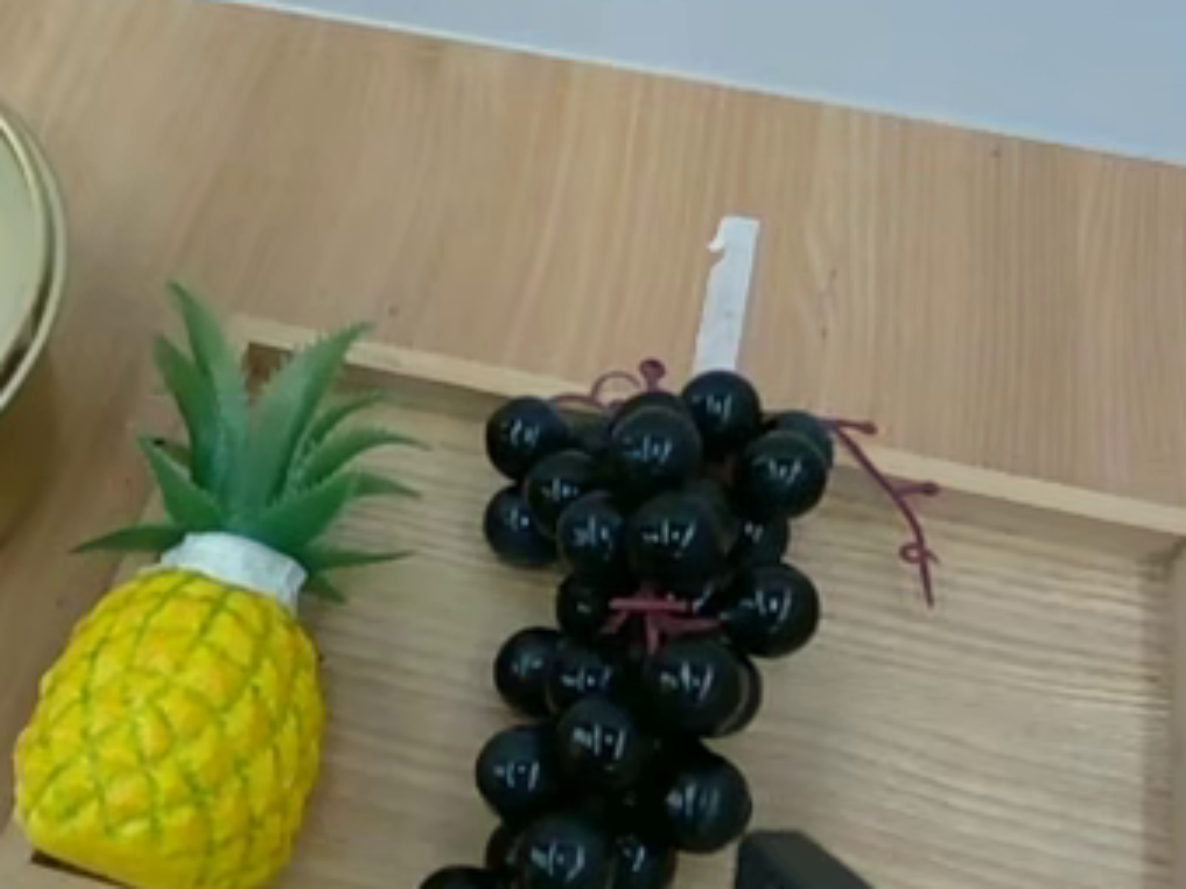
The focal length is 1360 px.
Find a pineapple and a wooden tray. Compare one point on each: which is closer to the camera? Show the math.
Pineapple: at (169, 750), depth ≈ 25.6 cm
Wooden tray: at (1009, 754), depth ≈ 32.1 cm
Compare the depths: 25.6 < 32.1
Closer to the camera: pineapple
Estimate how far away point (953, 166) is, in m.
0.430
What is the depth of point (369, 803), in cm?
31.1
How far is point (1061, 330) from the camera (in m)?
0.397
